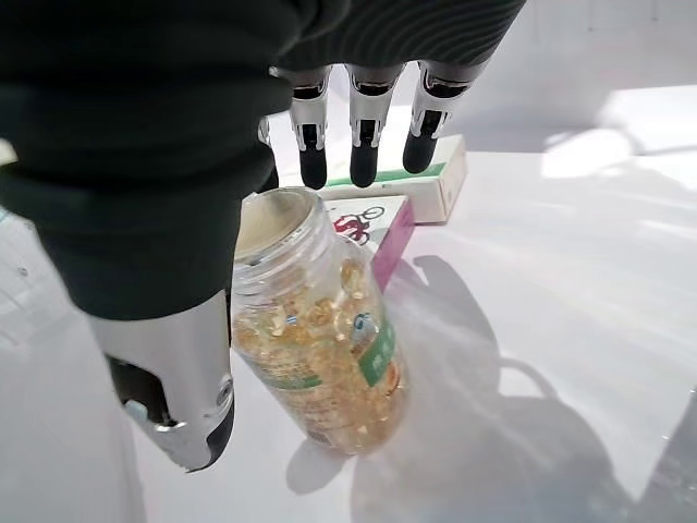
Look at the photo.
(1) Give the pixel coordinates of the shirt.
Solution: The camera can't see the shirt from here.
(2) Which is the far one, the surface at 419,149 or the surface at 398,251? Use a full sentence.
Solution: Measured from the camera, the farther of the surface at 419,149 and the surface at 398,251 is the surface at 398,251.
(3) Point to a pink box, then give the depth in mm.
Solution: 377,229, 229 mm
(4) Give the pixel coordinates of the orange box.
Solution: I can't spot any orange box.
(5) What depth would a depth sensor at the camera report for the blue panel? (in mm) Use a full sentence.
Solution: I'd need a view that shows the blue panel, and this one doesn't.
